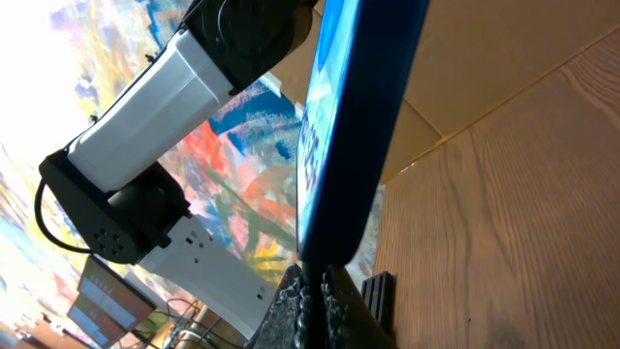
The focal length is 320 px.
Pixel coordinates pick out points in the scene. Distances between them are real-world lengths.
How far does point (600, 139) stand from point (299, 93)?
613 millimetres

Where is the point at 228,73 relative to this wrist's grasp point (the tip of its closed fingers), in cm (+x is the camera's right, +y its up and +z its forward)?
(-5.2, 10.1, 11.3)

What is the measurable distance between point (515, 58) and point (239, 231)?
104.9 centimetres

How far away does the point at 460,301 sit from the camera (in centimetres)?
43.4

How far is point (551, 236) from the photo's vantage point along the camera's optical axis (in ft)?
1.29

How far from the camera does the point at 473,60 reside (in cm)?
66.0

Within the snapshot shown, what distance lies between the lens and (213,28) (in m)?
0.20

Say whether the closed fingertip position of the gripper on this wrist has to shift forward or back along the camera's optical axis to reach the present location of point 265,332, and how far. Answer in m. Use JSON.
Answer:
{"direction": "back", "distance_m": 0.033}

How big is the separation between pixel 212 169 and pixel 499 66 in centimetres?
89.2

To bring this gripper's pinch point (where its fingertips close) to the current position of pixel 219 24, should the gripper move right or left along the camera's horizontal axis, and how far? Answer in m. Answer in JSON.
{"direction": "left", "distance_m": 0.054}

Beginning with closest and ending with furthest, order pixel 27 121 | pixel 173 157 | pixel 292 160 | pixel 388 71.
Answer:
pixel 388 71 < pixel 292 160 < pixel 173 157 < pixel 27 121

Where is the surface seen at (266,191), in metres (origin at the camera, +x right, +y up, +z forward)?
(-0.139, -0.064, 1.095)

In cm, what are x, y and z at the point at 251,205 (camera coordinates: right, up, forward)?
(-20.5, -11.8, 115.9)

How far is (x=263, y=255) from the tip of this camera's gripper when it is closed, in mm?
1269

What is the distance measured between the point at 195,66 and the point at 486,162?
1.877 ft

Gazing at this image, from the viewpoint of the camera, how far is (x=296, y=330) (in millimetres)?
64

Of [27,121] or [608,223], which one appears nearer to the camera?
[608,223]

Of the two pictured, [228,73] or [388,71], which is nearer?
[388,71]

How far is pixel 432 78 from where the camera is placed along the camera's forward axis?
70.8cm

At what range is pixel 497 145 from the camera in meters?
0.61

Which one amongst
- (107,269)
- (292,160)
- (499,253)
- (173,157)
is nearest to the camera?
(499,253)

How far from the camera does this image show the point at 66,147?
288 millimetres

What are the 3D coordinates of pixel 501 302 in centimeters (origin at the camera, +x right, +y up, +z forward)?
(24.0, -16.1, 38.5)

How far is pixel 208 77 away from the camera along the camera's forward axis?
21.3 centimetres

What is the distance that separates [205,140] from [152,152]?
0.80m

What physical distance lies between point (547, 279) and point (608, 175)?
157 mm

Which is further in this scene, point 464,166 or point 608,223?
point 464,166
